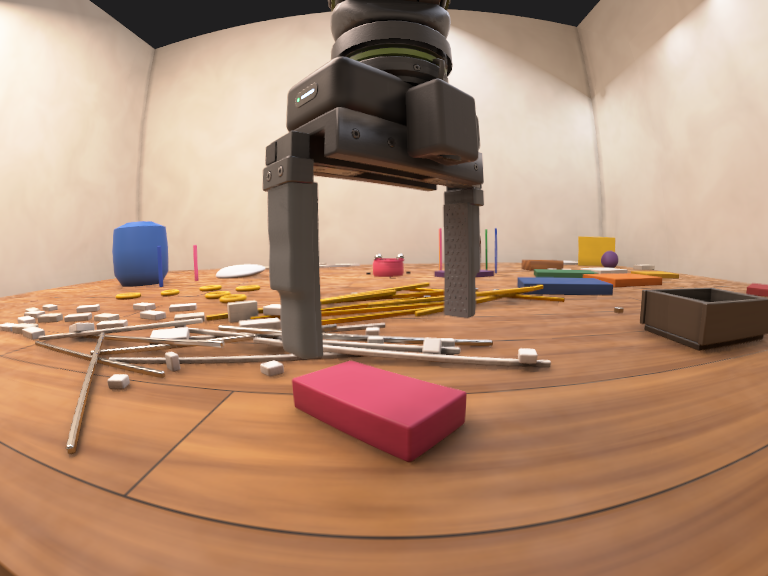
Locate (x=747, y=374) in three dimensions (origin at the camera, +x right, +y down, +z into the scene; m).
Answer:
(0.325, 0.077, 0.200)

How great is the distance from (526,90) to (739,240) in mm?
1694

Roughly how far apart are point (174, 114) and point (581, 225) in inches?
120.25

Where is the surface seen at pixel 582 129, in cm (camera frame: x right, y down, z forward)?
(140.6, -112.2, 213.2)

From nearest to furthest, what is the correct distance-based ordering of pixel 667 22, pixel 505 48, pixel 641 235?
pixel 667 22, pixel 641 235, pixel 505 48

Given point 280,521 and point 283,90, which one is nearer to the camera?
point 280,521

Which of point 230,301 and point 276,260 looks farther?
point 230,301

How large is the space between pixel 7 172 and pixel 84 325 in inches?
69.07

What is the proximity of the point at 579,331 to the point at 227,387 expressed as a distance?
1.307ft

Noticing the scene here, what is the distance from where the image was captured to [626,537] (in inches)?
3.63

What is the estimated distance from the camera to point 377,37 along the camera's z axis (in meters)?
0.149

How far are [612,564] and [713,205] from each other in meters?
1.839

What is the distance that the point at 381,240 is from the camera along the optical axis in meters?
2.264

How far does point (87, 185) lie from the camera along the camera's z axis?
5.571 feet

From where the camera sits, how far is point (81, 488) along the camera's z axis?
0.369 ft

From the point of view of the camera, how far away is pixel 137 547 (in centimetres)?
9.0

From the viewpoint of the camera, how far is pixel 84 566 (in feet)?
0.231

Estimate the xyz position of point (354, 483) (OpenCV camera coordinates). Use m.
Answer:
(-0.014, 0.090, 0.150)

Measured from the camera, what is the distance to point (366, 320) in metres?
0.521

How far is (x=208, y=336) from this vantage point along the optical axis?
15.88 inches

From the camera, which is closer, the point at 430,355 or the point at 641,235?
the point at 430,355

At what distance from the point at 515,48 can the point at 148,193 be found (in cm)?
288.9

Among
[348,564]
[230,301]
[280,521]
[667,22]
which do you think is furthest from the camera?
[667,22]
